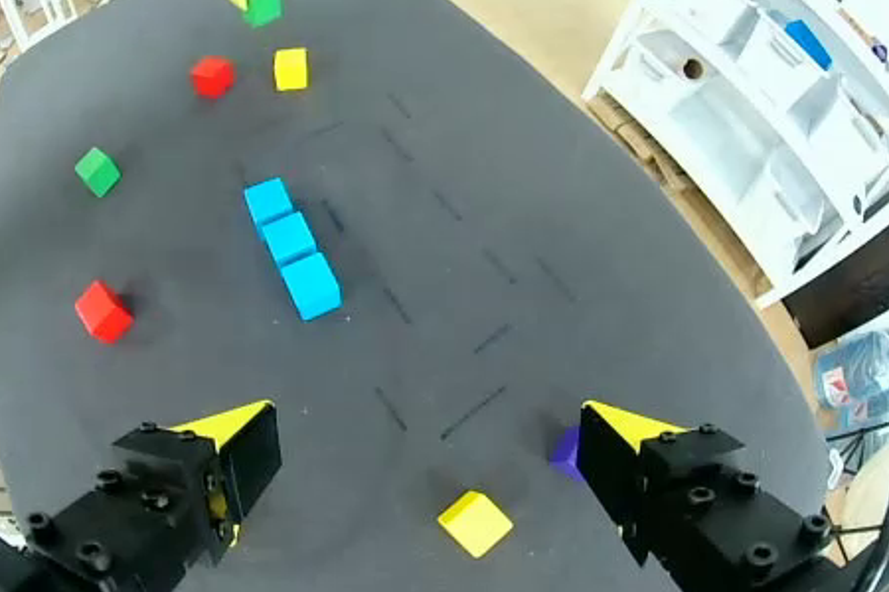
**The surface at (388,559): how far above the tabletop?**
0.0 cm

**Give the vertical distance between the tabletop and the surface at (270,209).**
2.7 cm

